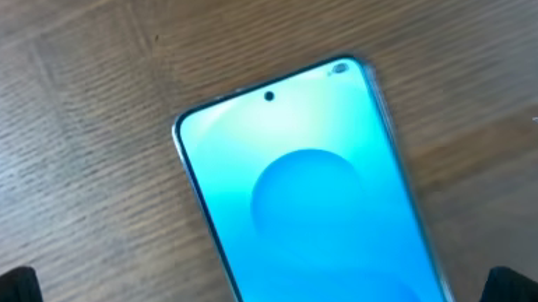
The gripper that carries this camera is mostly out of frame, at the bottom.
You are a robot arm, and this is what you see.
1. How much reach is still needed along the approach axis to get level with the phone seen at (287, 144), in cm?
roughly 6.6 centimetres
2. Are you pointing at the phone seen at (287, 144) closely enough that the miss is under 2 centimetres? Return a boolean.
true
